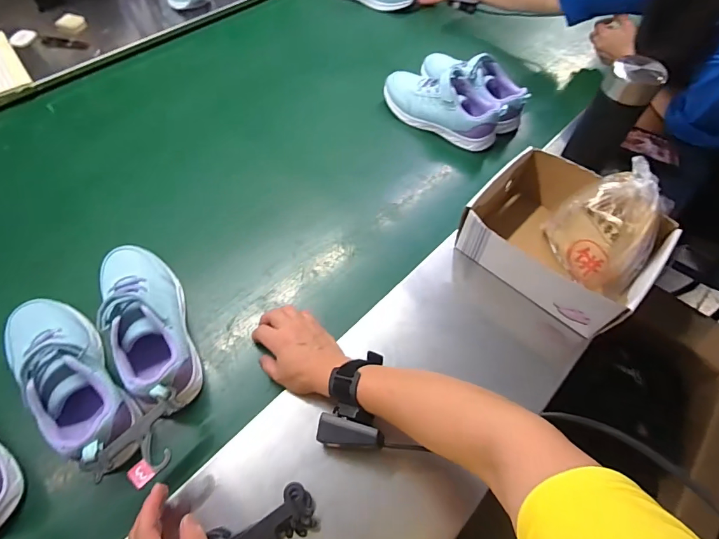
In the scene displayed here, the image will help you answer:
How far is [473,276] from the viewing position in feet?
2.042

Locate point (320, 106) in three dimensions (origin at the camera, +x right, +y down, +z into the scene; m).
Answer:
(-0.085, -0.353, 0.879)

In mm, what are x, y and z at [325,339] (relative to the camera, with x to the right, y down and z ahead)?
(-42, 87, 504)

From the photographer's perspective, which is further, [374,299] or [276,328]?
[374,299]

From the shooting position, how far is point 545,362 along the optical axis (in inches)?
23.74

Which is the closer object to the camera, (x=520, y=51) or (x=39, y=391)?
(x=39, y=391)

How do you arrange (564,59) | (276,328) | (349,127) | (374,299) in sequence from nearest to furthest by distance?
(276,328) < (374,299) < (349,127) < (564,59)

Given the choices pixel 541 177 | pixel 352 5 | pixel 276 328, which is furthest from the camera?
pixel 352 5

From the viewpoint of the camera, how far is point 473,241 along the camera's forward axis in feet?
1.885

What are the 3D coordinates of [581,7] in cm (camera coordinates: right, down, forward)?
(45.7, -53.8, 83.4)

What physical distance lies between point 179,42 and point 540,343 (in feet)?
3.282

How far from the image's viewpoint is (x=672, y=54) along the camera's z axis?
0.703 metres

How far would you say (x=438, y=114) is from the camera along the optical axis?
29.45 inches

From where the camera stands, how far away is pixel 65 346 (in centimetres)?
44.5

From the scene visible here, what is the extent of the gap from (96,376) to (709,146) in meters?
1.026

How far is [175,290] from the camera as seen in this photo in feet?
1.843

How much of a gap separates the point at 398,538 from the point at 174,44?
1.072 meters

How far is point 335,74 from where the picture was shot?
92.5 cm

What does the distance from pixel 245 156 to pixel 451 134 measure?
16.11 inches

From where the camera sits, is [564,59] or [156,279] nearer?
[156,279]

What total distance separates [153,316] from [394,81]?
607 mm

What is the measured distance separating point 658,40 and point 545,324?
567 mm

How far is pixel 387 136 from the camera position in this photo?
32.64 inches
